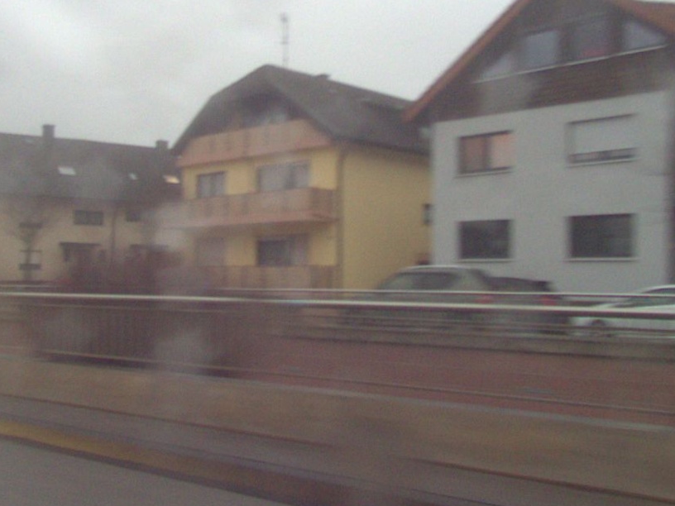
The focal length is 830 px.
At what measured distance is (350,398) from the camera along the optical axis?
51.9ft

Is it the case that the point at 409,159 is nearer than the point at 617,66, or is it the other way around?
the point at 617,66

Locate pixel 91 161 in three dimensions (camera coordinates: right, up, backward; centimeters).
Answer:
(-1751, 632, -5714)

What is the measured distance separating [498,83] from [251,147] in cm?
1072

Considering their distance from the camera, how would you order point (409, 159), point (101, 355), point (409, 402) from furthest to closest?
point (409, 159)
point (409, 402)
point (101, 355)

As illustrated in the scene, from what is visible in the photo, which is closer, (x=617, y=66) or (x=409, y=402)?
(x=409, y=402)

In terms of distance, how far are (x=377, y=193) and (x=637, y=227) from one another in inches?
438

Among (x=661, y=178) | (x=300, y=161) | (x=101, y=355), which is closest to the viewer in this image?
(x=101, y=355)

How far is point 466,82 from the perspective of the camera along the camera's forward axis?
2744 cm

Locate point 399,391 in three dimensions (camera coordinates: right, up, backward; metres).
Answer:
(1.09, -2.45, -15.25)

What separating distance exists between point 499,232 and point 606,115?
14.8 ft

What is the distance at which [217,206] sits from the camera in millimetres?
32962

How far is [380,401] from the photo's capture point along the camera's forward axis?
50.7ft

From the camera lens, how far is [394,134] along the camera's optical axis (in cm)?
3475

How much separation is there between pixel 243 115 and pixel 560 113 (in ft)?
48.4

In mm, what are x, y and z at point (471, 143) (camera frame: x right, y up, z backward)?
(4268, 3467, -27553)

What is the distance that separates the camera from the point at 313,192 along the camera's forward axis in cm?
2990

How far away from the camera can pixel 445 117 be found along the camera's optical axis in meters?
27.9

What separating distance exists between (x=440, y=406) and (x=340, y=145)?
57.8ft

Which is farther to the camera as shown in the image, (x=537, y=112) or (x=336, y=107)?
(x=336, y=107)

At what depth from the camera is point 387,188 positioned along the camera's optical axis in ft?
109

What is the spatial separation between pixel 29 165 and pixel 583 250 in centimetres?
3995

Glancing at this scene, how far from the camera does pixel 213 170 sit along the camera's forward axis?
3524 cm
